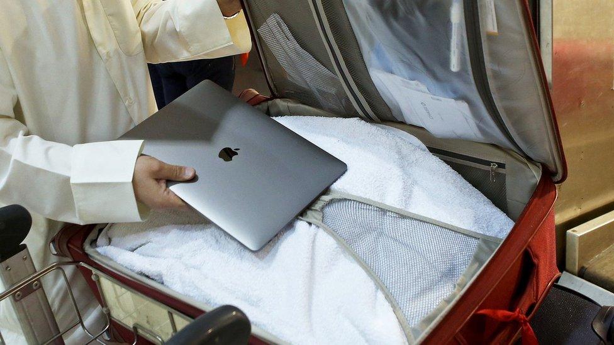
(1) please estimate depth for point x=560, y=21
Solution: 117.7 centimeters.
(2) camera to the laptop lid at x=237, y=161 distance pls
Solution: 120.3 centimeters.
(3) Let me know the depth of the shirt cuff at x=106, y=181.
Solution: 112.9 centimeters.
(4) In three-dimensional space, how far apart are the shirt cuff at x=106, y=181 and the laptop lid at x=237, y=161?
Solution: 21.2 centimeters.
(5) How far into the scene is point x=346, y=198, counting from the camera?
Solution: 114.7 centimeters.
